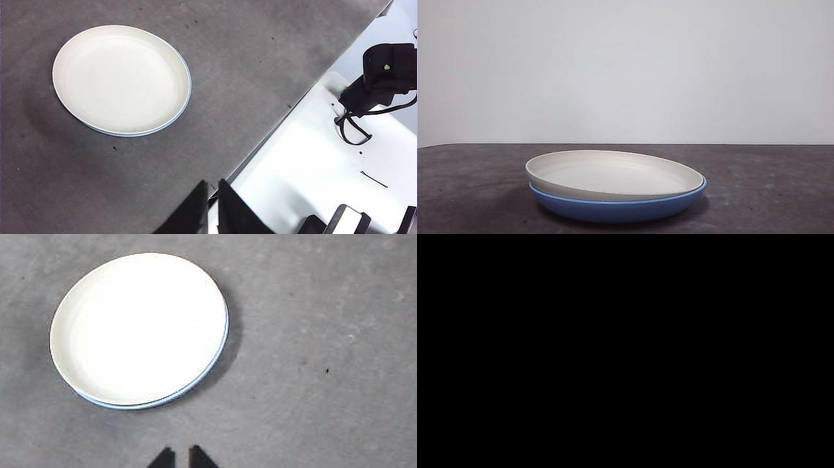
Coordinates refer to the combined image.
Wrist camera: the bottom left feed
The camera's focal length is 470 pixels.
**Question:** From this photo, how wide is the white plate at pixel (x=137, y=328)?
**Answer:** 8 inches

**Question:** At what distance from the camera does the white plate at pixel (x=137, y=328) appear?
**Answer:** 22 inches

